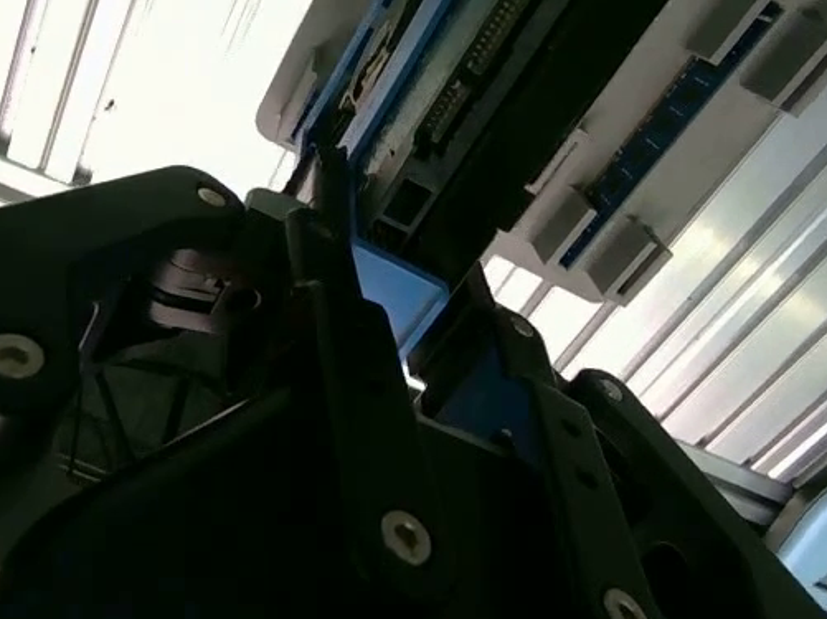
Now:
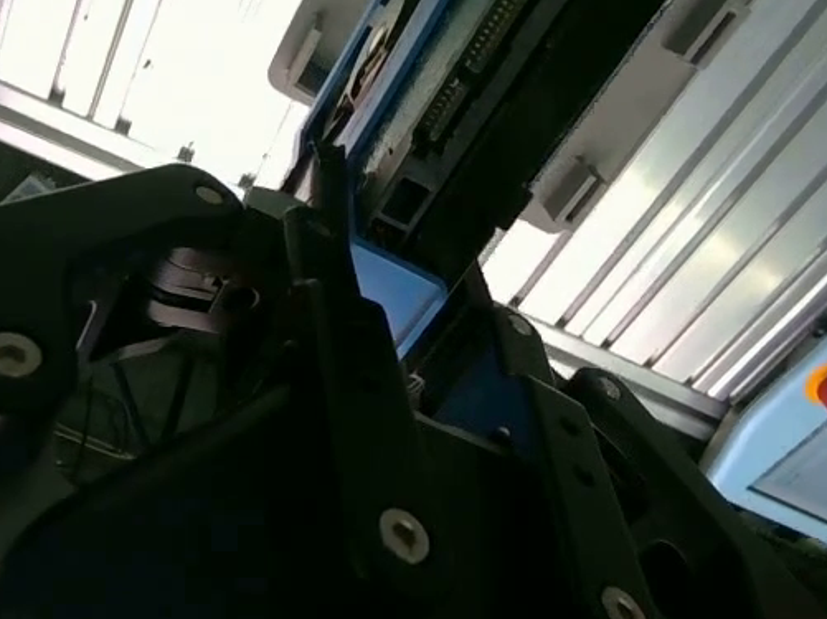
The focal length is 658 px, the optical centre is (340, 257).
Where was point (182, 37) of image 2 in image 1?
[151, 73]
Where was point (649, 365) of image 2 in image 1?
[702, 445]
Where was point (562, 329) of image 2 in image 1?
hidden
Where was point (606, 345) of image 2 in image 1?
hidden
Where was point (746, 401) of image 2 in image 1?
[817, 487]
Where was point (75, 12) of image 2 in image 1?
[19, 43]
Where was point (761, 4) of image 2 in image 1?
out of view
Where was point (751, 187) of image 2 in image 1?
out of view
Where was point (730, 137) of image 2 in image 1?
[815, 191]
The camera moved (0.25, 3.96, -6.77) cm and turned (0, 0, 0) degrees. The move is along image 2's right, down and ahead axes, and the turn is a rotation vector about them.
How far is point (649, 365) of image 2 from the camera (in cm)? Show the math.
In image 1: (702, 445)
Lens distortion: small
With the camera's turn undone = (702, 445) rotated by (0, 0, 0) degrees = (702, 445)
Parallax in y = 445 - 365 = 80 px
Pixels from centre = 445 - 257 = 188 px
Depth = (focal length * move down - pixels from centre * move ahead) / parallax = (658 * 3.96 - 188 * (-6.77)) / 80 = (2605.68 - (-1272.76)) / 80 = 3878.44 / 80 = 48.5 cm
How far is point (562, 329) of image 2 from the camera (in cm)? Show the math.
In image 1: hidden, so can't triangulate
Depth ≈ 46.3 cm
